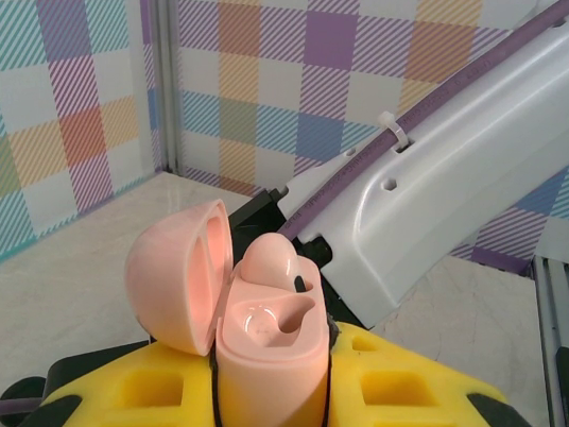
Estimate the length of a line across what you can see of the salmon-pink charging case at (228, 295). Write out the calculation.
Actual size ≈ 4.5 cm
Edges: (168, 217), (323, 419)
Size in the image = sqrt((323 - 168)^2 + (419 - 217)^2) = 255 px
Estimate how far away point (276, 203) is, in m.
0.19
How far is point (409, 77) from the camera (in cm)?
67.0
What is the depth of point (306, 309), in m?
0.08
